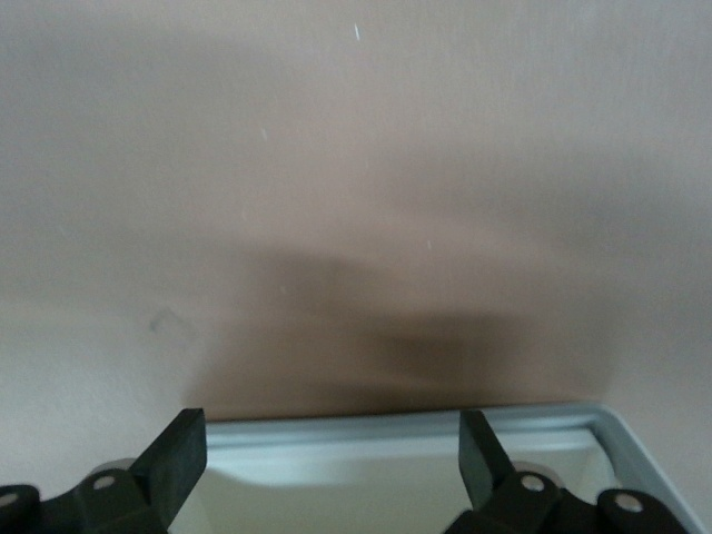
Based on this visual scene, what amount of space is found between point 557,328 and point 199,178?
208 mm

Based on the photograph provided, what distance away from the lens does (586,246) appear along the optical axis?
0.220m

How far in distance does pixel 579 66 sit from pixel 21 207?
0.270 meters

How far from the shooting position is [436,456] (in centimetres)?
25.8

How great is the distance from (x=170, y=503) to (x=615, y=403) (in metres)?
0.261

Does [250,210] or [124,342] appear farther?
[124,342]

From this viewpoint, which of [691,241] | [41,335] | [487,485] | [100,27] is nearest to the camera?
[487,485]

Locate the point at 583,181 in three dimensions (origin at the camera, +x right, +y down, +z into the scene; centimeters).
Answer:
(10.7, -4.3, 20.4)

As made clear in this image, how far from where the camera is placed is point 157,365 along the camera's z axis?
0.853ft

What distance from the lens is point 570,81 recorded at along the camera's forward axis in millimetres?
184

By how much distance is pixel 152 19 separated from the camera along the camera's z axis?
175 millimetres

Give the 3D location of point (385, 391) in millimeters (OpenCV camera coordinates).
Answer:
(16, 74, 267)

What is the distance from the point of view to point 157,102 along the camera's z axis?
0.190 m

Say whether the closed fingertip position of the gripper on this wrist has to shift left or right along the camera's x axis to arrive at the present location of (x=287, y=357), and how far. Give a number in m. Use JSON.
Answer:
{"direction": "left", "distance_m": 0.032}

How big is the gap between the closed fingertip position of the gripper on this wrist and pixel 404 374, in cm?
10.3

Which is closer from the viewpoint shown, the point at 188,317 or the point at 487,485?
the point at 487,485

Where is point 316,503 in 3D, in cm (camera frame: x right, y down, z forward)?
(-2.8, 15.1, 27.9)

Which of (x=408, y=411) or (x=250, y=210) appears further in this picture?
(x=408, y=411)

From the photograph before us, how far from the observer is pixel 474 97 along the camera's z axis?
0.615 feet

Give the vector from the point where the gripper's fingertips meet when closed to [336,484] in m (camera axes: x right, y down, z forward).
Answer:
(-0.004, 0.072, 0.106)

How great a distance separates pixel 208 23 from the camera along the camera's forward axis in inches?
6.92

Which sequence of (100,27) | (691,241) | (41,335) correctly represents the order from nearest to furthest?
(100,27) → (691,241) → (41,335)

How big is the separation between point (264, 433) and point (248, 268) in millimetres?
110

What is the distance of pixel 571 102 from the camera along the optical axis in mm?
188

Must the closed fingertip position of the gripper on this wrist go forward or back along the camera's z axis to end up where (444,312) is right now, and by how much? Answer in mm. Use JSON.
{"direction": "forward", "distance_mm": 75}

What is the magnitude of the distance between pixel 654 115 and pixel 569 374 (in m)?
0.149

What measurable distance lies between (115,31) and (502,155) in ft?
0.574
